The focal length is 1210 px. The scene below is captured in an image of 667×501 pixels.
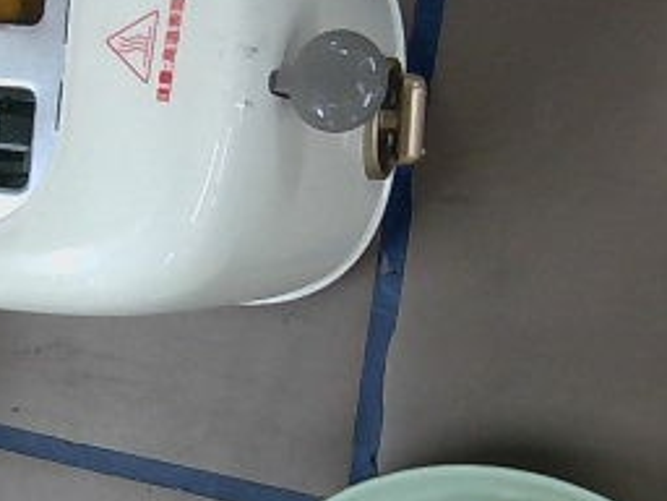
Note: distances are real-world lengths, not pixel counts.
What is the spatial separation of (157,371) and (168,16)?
0.21m

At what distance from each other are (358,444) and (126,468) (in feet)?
0.31

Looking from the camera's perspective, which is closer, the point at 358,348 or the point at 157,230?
the point at 157,230

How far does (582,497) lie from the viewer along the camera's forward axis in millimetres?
400

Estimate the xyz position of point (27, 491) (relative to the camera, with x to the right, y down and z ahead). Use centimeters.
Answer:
(-12.5, 9.9, 48.2)

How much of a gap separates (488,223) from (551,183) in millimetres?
25

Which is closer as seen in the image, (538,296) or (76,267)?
(76,267)

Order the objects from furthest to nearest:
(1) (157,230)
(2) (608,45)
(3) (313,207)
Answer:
(2) (608,45)
(3) (313,207)
(1) (157,230)

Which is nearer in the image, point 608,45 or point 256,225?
point 256,225

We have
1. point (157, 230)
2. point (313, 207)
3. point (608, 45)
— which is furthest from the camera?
point (608, 45)

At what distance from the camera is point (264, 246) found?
32.2 cm

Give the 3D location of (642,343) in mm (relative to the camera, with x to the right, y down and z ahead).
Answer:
(102, 31, 421)

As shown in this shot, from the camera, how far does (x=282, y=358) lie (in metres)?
0.45

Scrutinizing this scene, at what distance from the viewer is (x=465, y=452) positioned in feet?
1.43

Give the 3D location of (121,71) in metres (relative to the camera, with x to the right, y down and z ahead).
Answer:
(-0.051, -0.043, 0.293)

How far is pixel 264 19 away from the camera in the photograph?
11.55 inches

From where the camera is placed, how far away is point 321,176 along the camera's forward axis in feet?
1.13

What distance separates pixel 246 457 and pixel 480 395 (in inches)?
3.61

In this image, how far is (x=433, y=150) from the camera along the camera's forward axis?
43.8 cm

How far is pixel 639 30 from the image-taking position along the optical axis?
421 mm

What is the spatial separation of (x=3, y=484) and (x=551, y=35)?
274 mm

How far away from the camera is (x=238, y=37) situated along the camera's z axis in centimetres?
28.9

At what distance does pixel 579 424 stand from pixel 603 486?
0.074ft
